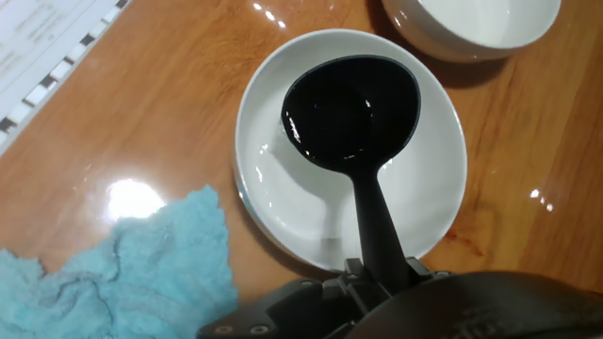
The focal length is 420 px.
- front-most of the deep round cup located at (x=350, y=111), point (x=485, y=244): deep round cup located at (x=350, y=111)
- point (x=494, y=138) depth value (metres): 0.451
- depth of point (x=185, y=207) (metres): 0.342
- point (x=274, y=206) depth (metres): 0.347
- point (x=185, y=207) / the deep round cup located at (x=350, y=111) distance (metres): 0.168
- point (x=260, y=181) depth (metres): 0.346
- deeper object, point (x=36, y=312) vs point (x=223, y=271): point (x=223, y=271)
